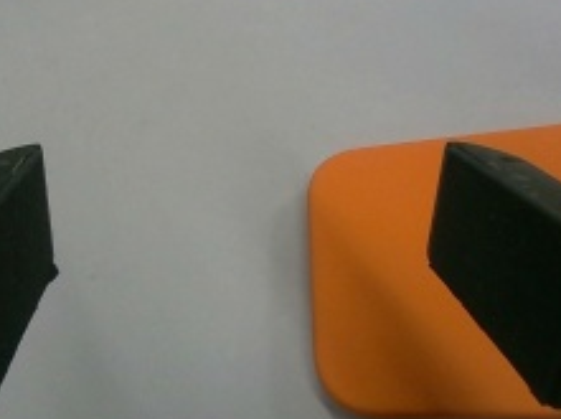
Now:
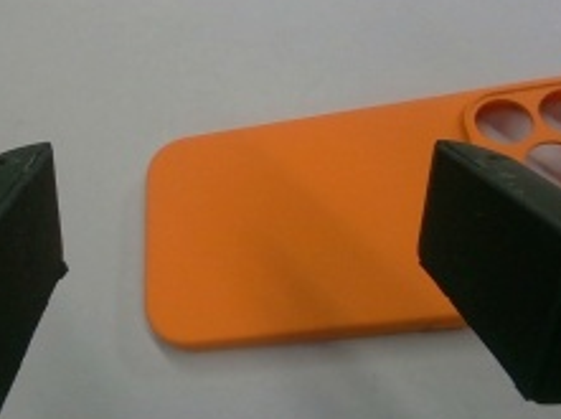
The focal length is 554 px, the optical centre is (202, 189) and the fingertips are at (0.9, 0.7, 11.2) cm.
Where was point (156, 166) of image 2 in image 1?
[318, 182]
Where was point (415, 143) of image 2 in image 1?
out of view
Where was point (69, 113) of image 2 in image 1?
[203, 113]
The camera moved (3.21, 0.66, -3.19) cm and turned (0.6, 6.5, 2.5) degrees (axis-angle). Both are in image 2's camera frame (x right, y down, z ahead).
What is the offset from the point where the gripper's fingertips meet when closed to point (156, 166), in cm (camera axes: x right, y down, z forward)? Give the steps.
Same point in image 1: (318, 182)
Lens distortion: small
Corrected for the turn = (318, 182) rotated by (-0.6, -6.5, -2.5) degrees = (253, 184)
Disparity in x = 253 - 156 = 97 px
Pixels from centre = 253 - 202 = 51 px
Depth = (focal length * move right - pixels from centre * move ahead) / disparity = (554 * 3.21 - 51 * (-3.19)) / 97 = (1778.34 - (-162.69)) / 97 = 1941.03 / 97 = 20.0 cm
Right of the camera = (x - centre x) * depth / focal length = (156 - 202) * 20.0 / 554 = -1.7 cm
Down from the camera = (y - centre y) * depth / focal length = (166 - 189) * 20.0 / 554 = -0.8 cm
Offset = (right, down, depth) - fingertips = (-1.7, -0.8, 20.0) - (0.9, 0.7, 11.2) = (-2.6, -1.5, 8.8) cm
Between the fingers? no
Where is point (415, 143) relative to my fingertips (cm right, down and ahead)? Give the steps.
Same point in image 1: out of view, so can't triangulate
Depth by eye ≈ 17.6 cm
Right of the camera = (x - centre x) * depth / focal length = (415 - 202) * 17.6 / 554 = 6.8 cm
Down from the camera = (y - centre y) * depth / focal length = (143 - 189) * 17.6 / 554 = -1.5 cm
Offset = (right, down, depth) - fingertips = (6.8, -1.5, 17.6) - (0.9, 0.7, 11.2) = (5.9, -2.2, 6.4) cm
Between the fingers? no
